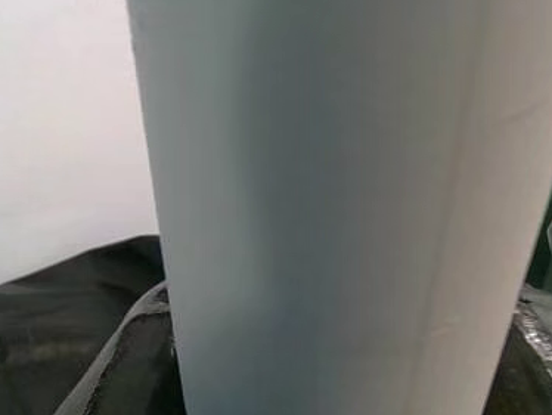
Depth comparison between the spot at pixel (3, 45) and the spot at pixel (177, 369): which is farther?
the spot at pixel (3, 45)
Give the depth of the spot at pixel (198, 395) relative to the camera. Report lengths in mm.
61 mm
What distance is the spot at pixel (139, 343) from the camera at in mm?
68 mm
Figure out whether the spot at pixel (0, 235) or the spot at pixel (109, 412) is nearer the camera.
the spot at pixel (109, 412)
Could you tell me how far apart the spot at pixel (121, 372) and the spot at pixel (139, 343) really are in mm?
5 mm
